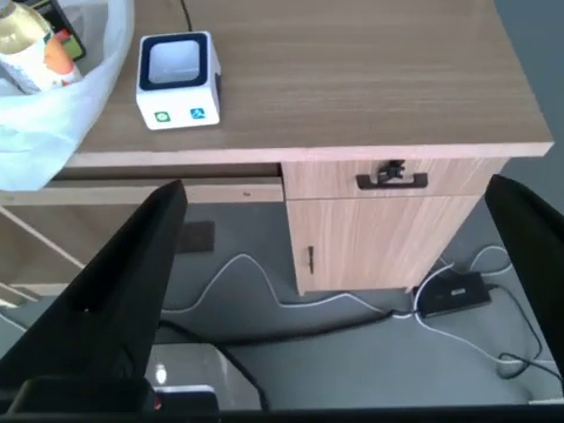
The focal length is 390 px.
what is distance of the spot at (407, 29) to the camera ~60.2 centimeters
Give an estimate of the distance between the spot at (254, 368) and the spot at (437, 368). ~52.2 centimeters
Quick one: the spot at (328, 301) or the spot at (376, 99), which is farther out from the camera? the spot at (328, 301)
